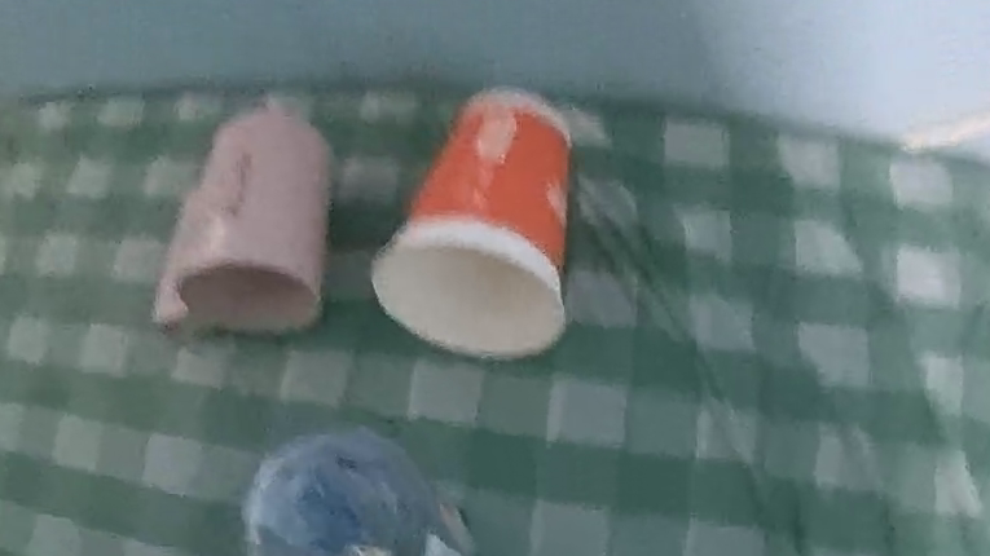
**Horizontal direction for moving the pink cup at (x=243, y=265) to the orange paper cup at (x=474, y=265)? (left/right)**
right

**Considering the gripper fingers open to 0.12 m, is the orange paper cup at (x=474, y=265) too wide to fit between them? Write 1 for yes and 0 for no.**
0

